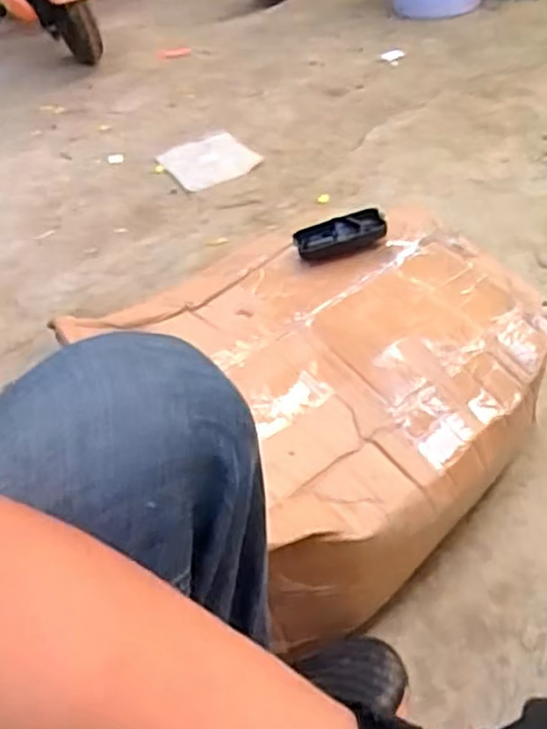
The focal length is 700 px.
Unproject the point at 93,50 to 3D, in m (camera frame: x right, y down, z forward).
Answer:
(-0.512, -0.896, 1.985)

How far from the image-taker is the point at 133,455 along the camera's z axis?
295 mm

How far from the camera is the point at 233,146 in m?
1.536

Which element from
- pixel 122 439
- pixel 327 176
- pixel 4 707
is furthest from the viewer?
pixel 327 176

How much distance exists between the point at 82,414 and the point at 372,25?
1958mm

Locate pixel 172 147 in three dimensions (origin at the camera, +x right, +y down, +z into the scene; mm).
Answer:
(-219, -473, 1522)

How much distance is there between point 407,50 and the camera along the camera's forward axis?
1.761 m

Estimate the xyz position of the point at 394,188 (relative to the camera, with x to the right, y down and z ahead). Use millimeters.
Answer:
(235, -342, 1323)

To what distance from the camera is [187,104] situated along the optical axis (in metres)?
1.745

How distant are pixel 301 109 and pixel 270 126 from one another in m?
0.097

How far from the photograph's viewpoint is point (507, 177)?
49.94 inches

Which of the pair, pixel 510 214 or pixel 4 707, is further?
pixel 510 214

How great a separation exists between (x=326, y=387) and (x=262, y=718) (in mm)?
464

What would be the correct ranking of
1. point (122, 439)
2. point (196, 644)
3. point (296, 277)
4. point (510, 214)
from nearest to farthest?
point (196, 644) < point (122, 439) < point (296, 277) < point (510, 214)

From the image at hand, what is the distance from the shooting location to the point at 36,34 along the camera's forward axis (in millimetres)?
2240

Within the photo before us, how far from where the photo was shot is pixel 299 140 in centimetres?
152.7

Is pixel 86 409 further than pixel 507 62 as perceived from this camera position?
No

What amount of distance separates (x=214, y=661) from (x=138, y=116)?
65.96 inches

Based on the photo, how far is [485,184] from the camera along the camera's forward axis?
127.5cm

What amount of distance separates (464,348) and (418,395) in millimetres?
74

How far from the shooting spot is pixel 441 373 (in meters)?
0.687

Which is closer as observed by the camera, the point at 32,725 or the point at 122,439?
the point at 32,725

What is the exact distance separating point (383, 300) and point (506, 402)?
17.2 cm
